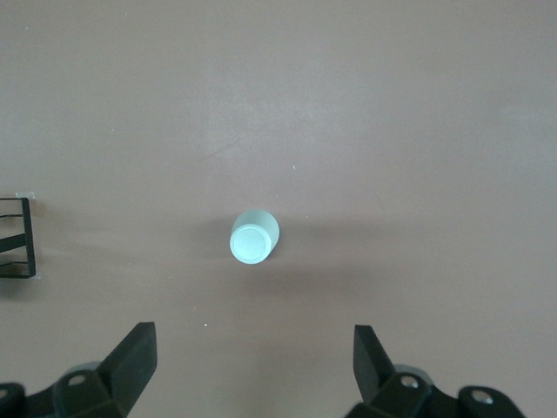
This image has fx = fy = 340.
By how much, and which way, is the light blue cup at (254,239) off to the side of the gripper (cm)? 2.2 centimeters left
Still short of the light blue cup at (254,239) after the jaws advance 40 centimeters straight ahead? nope
